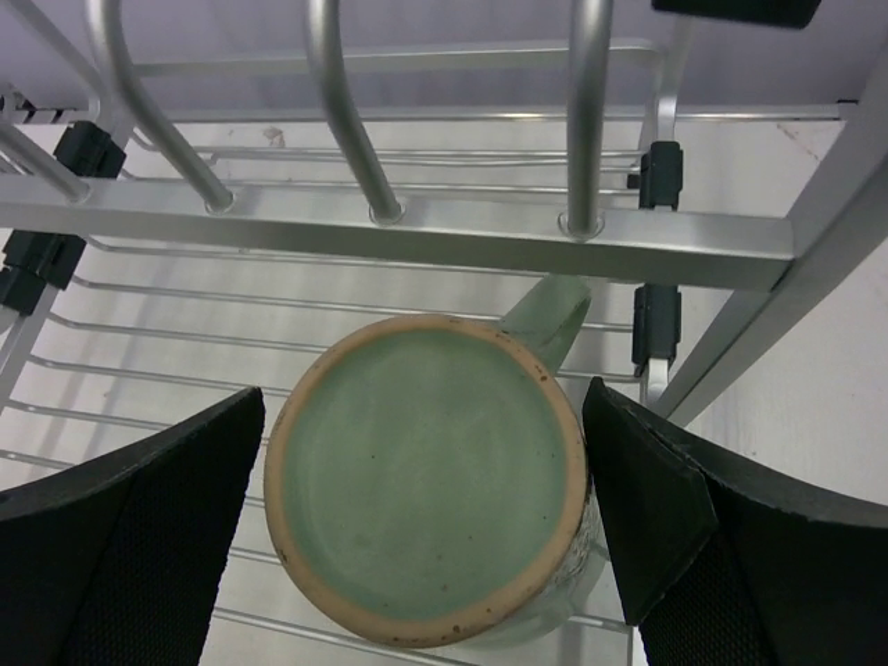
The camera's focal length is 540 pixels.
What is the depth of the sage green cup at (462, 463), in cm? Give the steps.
Actual size ≈ 7.1 cm
Endpoints: (265, 475), (586, 457)
Apparent size = √((586 - 265)² + (475 - 457)²) = 322 px
Distance from the camera = focal length × actual size / apparent size = 540 × 7.1 / 322 = 11.9 cm
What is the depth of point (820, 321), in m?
0.271
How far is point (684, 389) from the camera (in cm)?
12.8
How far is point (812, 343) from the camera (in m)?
0.267
